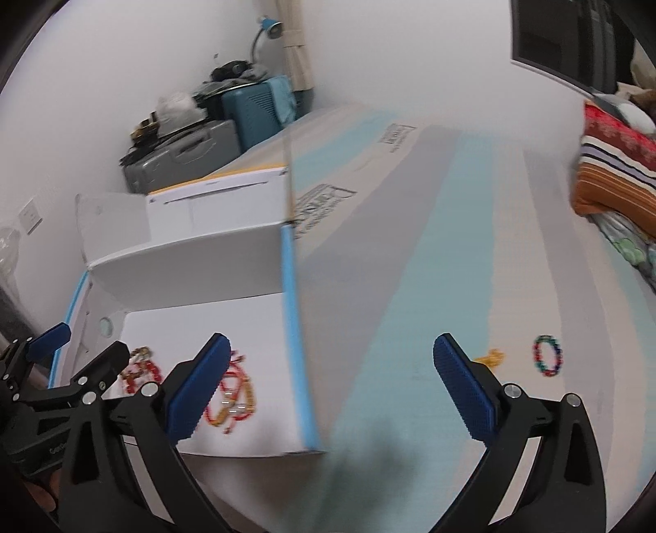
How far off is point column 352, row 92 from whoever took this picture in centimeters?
103.2
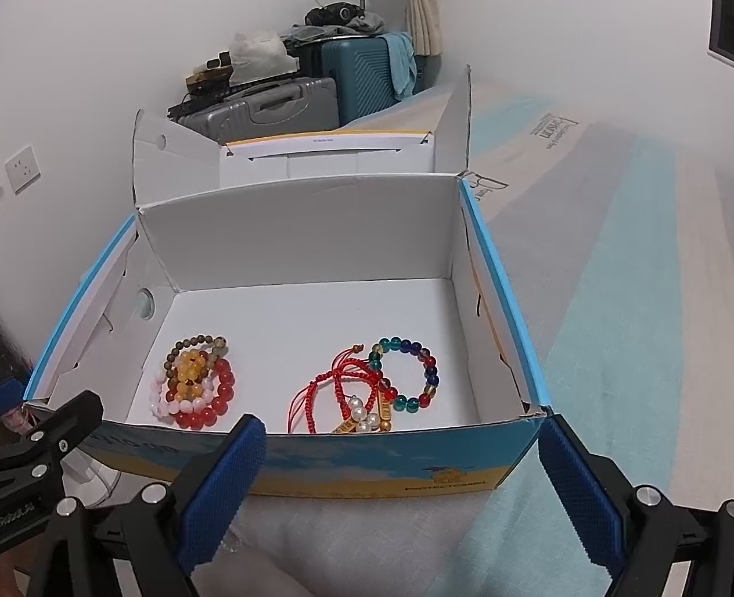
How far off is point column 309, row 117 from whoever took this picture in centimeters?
91.4
